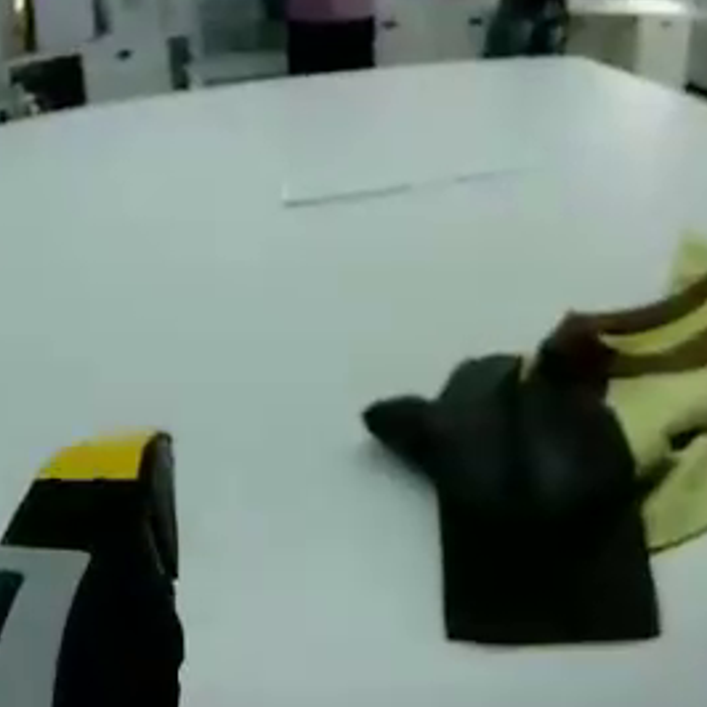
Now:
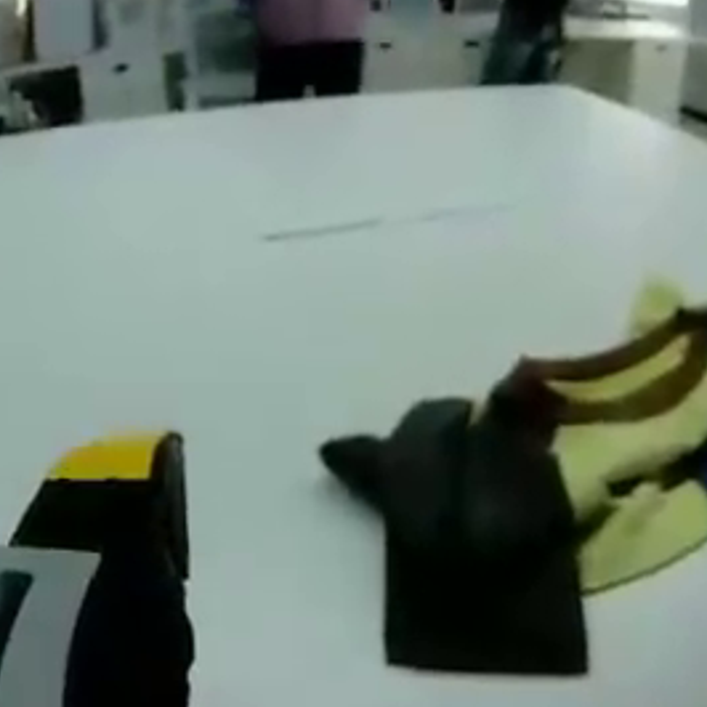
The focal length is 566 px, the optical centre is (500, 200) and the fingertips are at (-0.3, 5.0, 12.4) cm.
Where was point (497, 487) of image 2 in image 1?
[556, 443]
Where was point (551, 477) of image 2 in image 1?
[610, 430]
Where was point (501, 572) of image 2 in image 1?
[565, 531]
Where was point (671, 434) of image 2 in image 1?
out of view
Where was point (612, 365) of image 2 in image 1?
[659, 318]
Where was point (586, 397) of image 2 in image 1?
[635, 350]
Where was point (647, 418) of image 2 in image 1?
[700, 369]
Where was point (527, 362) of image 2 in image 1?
[575, 317]
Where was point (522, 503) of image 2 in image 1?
[582, 458]
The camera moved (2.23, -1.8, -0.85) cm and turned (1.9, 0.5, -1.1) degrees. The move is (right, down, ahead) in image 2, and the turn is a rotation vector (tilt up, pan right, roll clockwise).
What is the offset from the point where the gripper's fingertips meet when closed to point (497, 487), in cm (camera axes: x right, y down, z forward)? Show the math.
Match in image 1: (556, 443)
Lens distortion: too large to triangulate
Depth ≈ 23.5 cm
Right of the camera ≈ -0.1 cm
Down from the camera ≈ 13.2 cm
From the fingertips = (right, down, depth) − fingertips = (-0.1, 13.2, 23.5) − (-0.3, 5.0, 12.4) = (0.2, 8.2, 11.1) cm
Would closing now pinch that exact spot? no
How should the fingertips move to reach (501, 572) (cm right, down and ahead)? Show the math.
Match in image 1: (565, 531)
Lens distortion: too large to triangulate
Depth ≈ 20.6 cm
Right of the camera ≈ 0.0 cm
Down from the camera ≈ 16.1 cm
From the fingertips = (right, down, depth) − fingertips = (0.0, 16.1, 20.6) − (-0.3, 5.0, 12.4) = (0.3, 11.1, 8.2) cm
Would closing now pinch that exact spot? no
